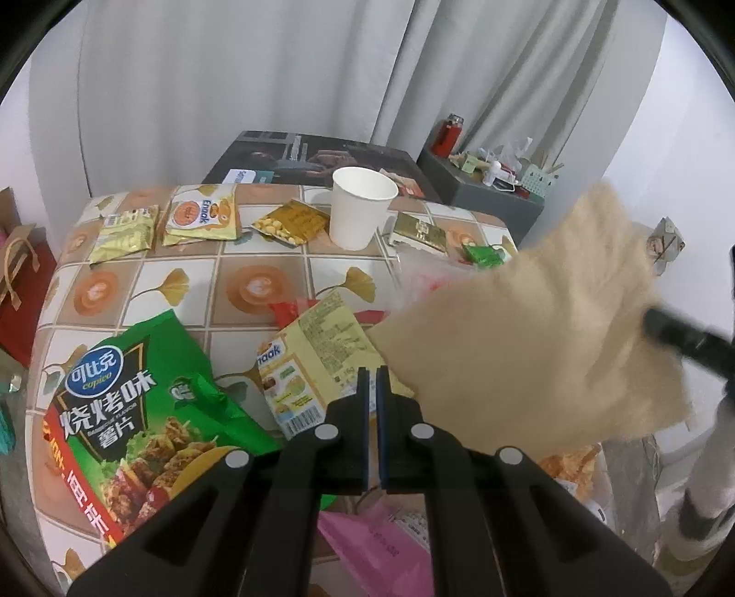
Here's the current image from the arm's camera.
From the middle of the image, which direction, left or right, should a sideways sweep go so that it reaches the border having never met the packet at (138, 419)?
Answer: right
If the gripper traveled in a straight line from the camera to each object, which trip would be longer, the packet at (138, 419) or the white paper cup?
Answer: the white paper cup
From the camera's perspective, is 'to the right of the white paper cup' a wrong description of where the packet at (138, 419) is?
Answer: yes
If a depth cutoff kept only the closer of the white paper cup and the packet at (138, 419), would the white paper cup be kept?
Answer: no
